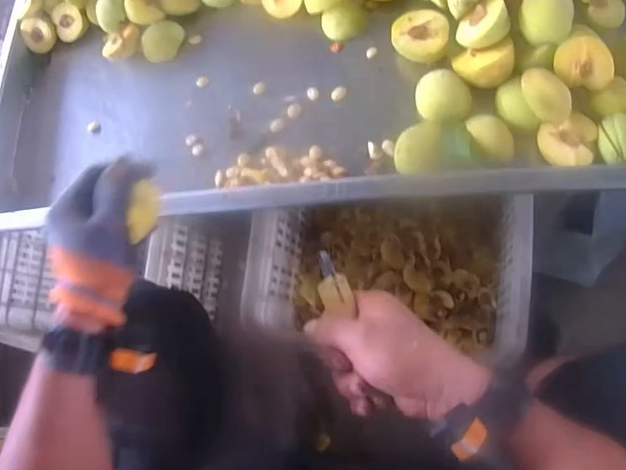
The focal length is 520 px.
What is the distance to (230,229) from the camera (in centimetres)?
99.4

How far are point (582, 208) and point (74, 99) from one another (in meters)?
0.780

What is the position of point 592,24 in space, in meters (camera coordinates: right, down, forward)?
(0.312, -0.231, 0.474)

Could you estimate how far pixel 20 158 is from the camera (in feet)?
2.101

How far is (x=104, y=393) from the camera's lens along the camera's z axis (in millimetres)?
388

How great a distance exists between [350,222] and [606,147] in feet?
1.607

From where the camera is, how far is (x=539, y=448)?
0.314m

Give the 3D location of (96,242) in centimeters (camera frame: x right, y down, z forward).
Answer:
(-16.0, 0.5, 36.1)

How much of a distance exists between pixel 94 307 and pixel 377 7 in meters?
0.461

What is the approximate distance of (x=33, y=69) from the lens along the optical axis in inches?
26.28

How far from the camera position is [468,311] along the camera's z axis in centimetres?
78.5

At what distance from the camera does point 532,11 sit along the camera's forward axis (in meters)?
0.443

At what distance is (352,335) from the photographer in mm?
382

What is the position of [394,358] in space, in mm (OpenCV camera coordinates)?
(59, 88, 363)

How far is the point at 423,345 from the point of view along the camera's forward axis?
367 millimetres

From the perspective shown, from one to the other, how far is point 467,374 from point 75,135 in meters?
0.554
